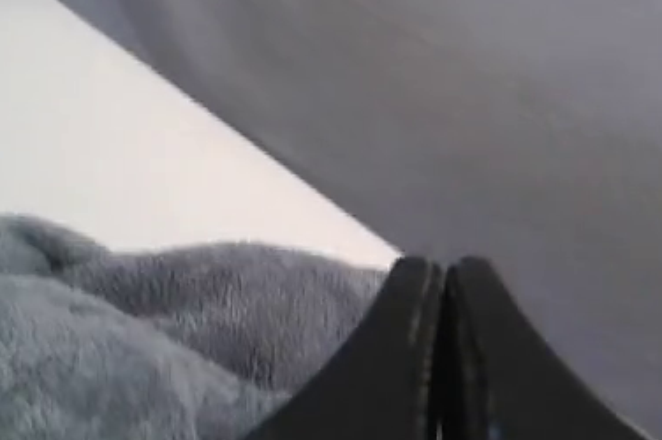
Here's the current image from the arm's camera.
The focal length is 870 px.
Your fingertips get to the towel seen at 55,374 if you move the hand 10.3cm left, 7.4cm down and 10.0cm forward.
